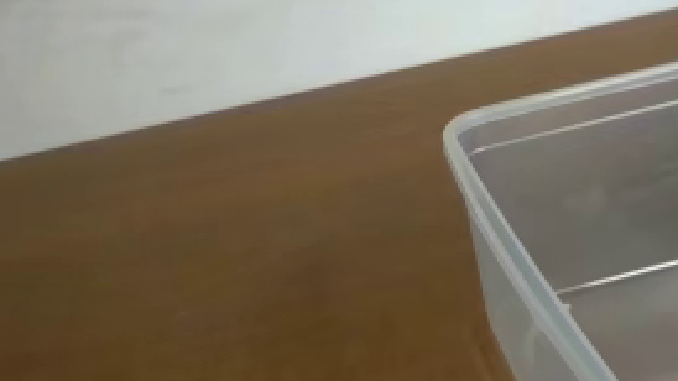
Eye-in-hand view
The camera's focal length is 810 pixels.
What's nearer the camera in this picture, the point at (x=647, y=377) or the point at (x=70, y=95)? point at (x=647, y=377)
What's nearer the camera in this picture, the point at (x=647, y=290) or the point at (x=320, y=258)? point at (x=647, y=290)
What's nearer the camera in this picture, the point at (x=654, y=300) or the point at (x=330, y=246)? point at (x=654, y=300)
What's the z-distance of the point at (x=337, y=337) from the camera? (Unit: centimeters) 37.7
